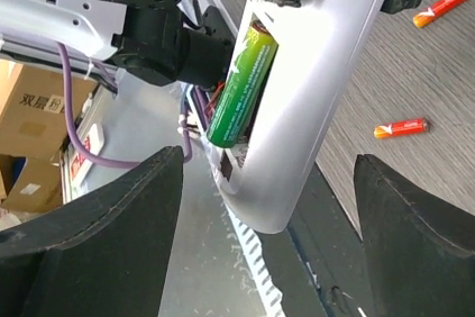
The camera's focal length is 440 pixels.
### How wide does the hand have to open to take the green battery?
The breadth of the green battery is about 1.1 cm.

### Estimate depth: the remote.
The depth at the remote is 10.1 cm.

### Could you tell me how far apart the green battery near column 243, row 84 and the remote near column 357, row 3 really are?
Going straight from the green battery to the remote covers 4.4 cm.

